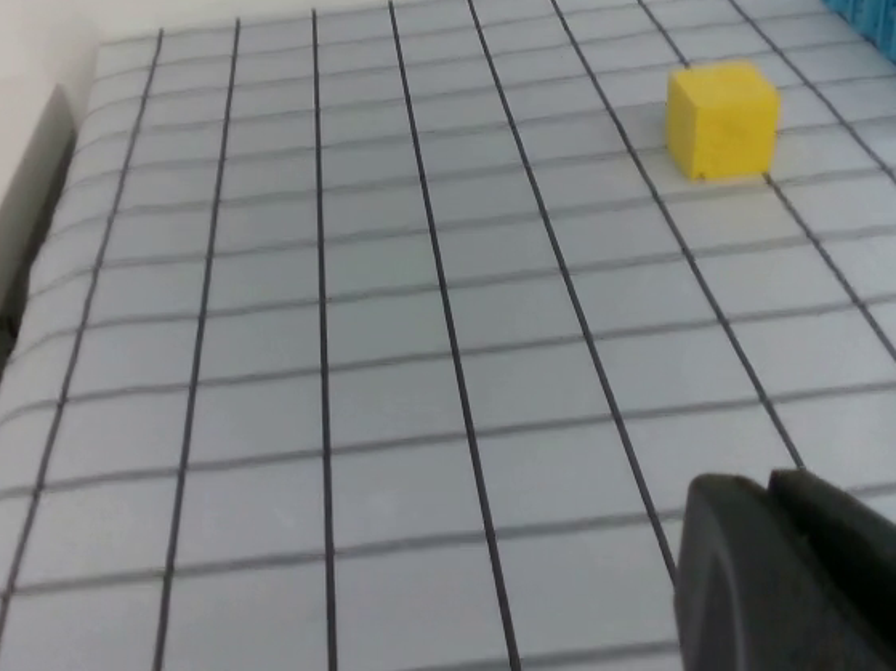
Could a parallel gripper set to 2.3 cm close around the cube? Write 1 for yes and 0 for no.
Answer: 0
